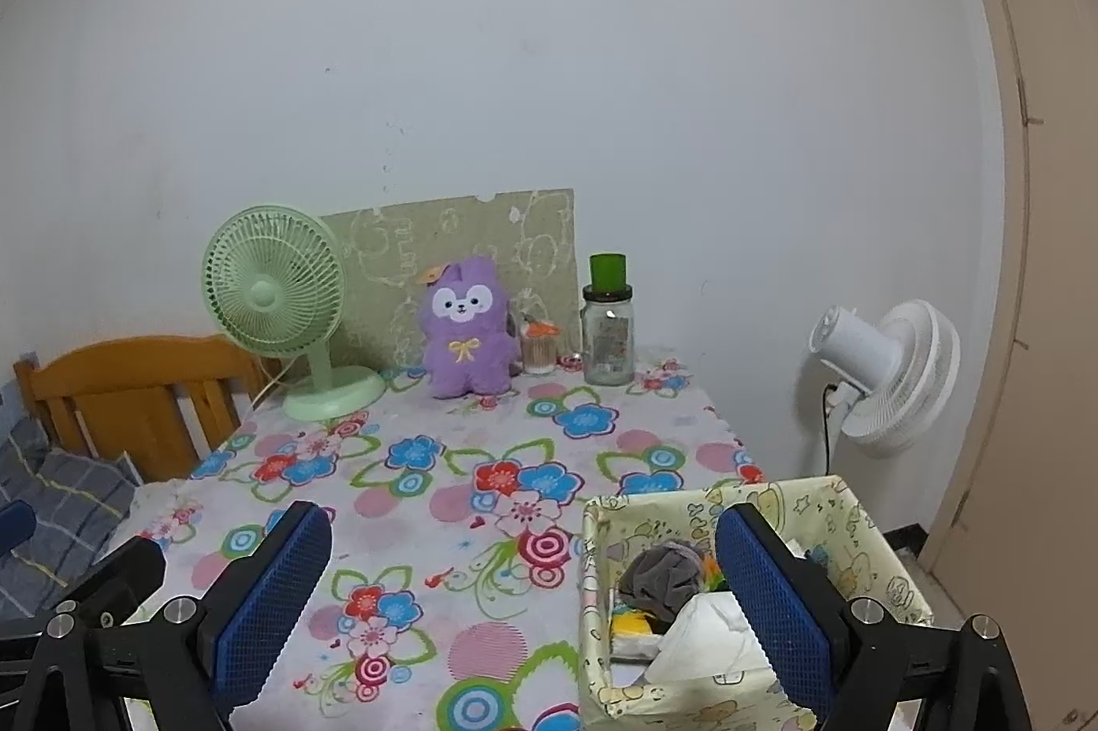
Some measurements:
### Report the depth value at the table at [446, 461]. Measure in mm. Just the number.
553

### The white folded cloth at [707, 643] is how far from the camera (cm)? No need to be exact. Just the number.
21

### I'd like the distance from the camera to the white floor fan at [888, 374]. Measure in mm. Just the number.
636

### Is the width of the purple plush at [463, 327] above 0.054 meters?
yep

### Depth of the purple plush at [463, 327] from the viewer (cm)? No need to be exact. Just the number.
70

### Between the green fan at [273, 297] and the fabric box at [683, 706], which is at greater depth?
green fan

